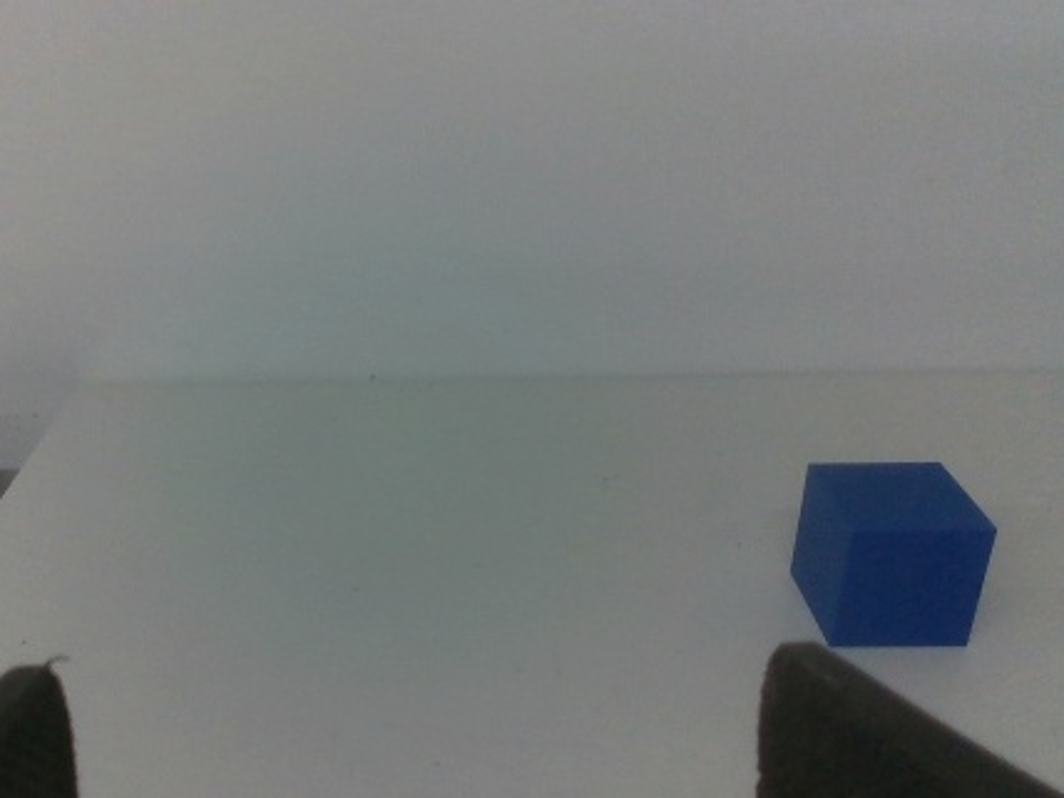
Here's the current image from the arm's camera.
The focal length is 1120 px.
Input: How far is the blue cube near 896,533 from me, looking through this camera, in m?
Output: 0.389 m
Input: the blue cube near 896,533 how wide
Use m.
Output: 0.069 m
